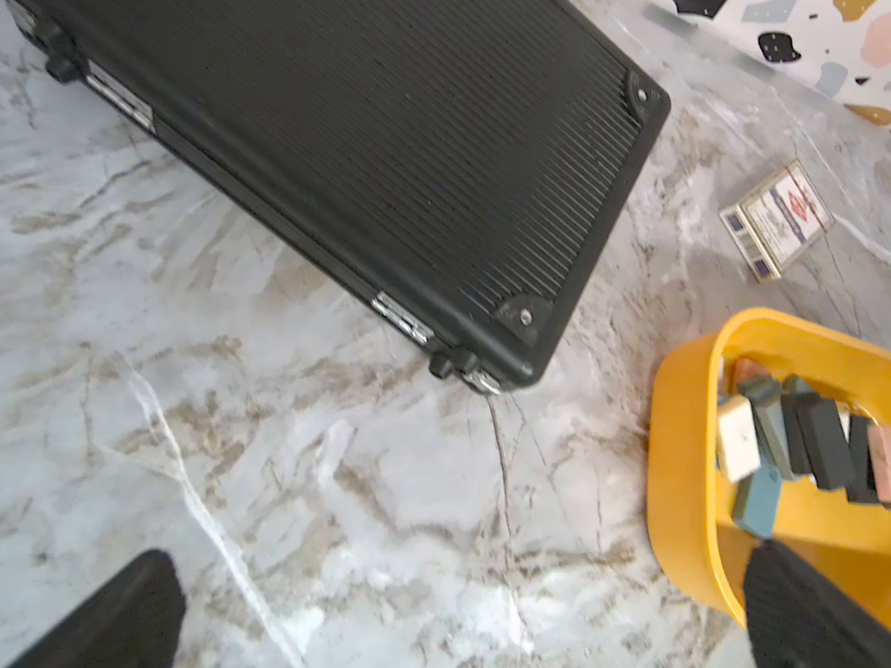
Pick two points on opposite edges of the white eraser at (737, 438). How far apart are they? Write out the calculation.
Real size ≈ 4.8 cm
Edge pixels: (731, 401), (744, 478)
Size in the image = √((744 - 731)² + (478 - 401)²) = 78 px
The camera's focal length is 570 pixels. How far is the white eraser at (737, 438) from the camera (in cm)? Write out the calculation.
Distance from the camera = focal length × real size / size in the image = 570 × 4.8 / 78 = 35.1 cm
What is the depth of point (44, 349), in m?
0.253
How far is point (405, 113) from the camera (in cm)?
28.1
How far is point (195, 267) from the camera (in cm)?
28.3
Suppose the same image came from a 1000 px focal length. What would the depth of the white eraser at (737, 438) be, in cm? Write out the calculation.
Distance from the camera = focal length × real size / size in the image = 1000 × 4.8 / 78 = 61.5 cm
